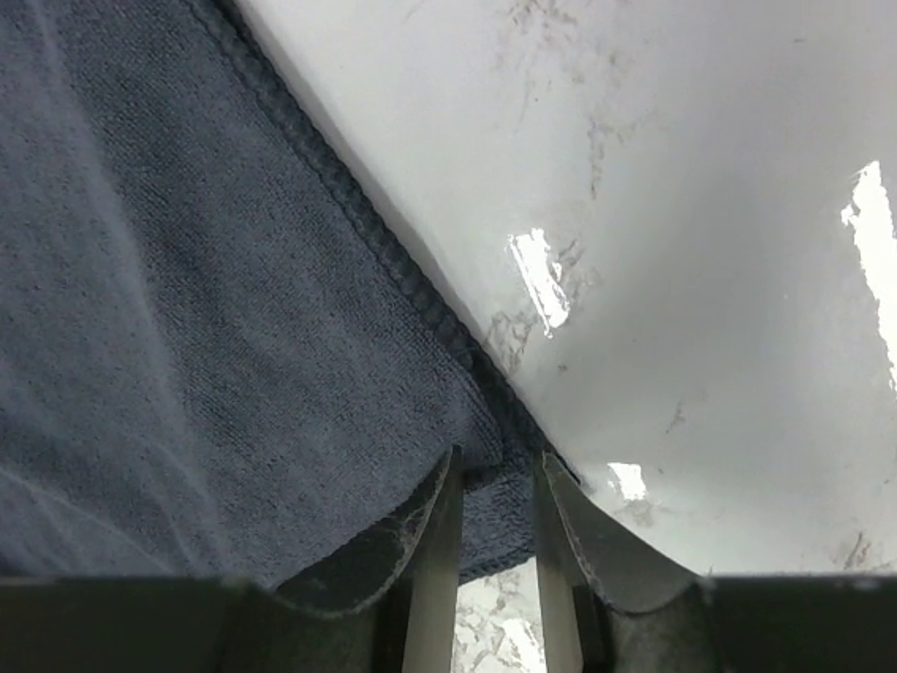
the cloth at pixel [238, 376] lateral displacement from the jaws:
Left: 0.075 m
fingertip plane to the cloth:
0.037 m
